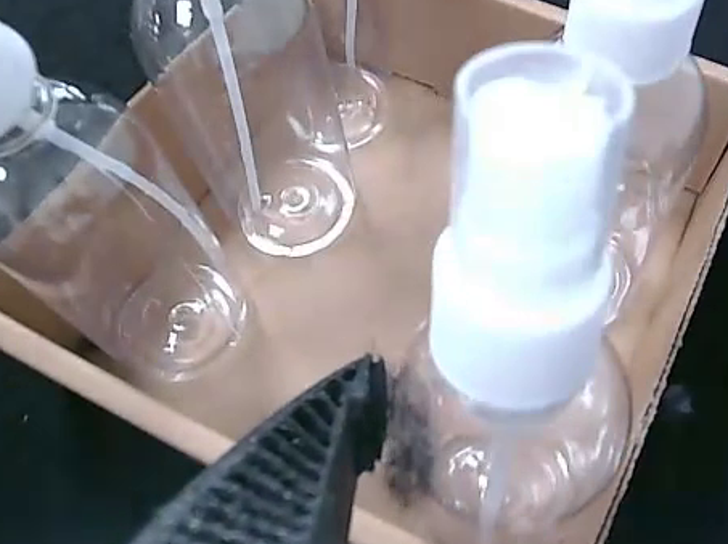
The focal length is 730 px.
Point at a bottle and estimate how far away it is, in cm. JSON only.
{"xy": [68, 194], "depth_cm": 13.9}
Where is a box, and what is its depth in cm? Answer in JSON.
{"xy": [354, 299], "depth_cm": 22.4}
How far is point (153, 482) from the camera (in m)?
0.200
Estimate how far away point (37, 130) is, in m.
0.130
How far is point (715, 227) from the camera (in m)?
0.185
